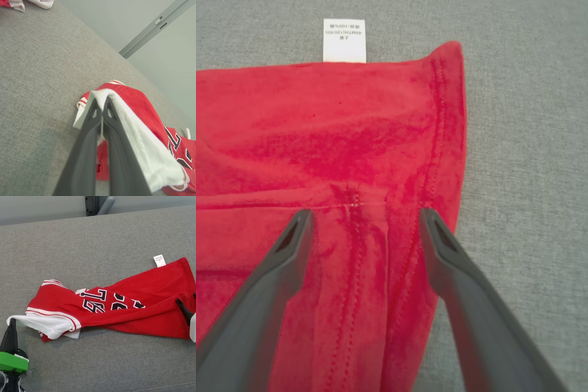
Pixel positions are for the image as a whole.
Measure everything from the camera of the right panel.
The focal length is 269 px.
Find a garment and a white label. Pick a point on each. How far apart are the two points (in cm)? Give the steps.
Garment: pixel (225, 164), depth ≈ 12.9 cm
White label: pixel (344, 40), depth ≈ 16.4 cm
Difference across the image ≈ 9.8 cm
Depth difference = 16.4 - 12.9 = 3.5 cm
Straight-line distance = sqrt(difference across the image^2 + depth difference^2) = sqrt(9.8^2 + 3.5^2) = 10.4 cm
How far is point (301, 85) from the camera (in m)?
0.160
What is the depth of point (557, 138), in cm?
14.9
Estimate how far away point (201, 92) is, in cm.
15.6
